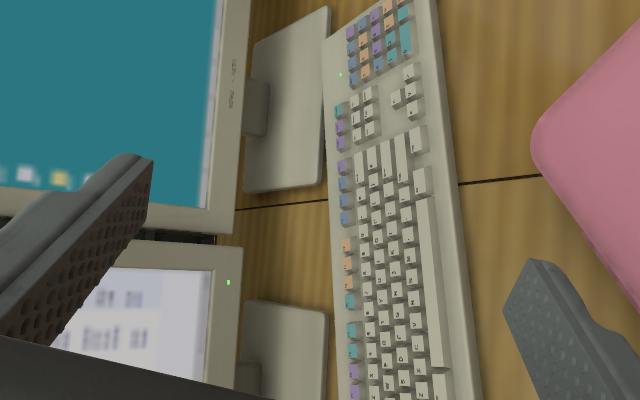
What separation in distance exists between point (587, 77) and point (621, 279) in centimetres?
11.5

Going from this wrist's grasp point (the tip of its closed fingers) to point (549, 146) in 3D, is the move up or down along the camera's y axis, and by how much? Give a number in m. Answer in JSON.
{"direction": "up", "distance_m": 0.043}

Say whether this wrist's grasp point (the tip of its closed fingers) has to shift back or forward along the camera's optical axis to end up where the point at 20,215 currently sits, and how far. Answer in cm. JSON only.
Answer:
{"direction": "back", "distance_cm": 4.7}

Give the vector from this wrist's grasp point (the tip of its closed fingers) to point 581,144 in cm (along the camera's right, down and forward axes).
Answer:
(14.4, -4.3, 14.6)

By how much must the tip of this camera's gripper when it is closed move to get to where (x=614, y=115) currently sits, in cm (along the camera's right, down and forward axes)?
(15.5, -5.7, 13.3)

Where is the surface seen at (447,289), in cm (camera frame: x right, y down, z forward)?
(10.7, 7.5, 44.3)

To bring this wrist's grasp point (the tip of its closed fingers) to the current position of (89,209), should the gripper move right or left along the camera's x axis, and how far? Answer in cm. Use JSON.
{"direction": "left", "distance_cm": 5.5}

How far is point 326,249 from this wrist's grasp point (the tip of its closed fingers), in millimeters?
469

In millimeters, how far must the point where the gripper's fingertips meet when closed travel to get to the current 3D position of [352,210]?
393

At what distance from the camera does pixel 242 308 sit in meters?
0.78

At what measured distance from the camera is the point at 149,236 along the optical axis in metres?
0.96

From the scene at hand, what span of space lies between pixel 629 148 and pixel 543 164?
5.1cm

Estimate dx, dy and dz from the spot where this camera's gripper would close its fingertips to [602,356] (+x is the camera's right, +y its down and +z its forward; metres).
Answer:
(0.056, 0.023, -0.038)

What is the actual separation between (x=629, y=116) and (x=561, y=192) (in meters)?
0.05

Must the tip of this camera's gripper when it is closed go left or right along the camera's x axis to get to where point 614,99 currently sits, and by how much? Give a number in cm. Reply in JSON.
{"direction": "right", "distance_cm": 15.6}

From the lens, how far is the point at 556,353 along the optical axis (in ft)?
0.41

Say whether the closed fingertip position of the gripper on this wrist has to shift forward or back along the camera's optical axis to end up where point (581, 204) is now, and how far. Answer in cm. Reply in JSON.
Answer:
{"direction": "forward", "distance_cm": 14.3}

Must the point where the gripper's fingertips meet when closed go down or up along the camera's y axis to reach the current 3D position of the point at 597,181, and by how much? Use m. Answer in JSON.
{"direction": "up", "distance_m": 0.021}

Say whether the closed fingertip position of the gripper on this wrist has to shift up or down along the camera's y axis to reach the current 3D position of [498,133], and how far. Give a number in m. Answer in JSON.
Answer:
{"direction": "up", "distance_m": 0.066}

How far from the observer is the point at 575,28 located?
15.38 inches
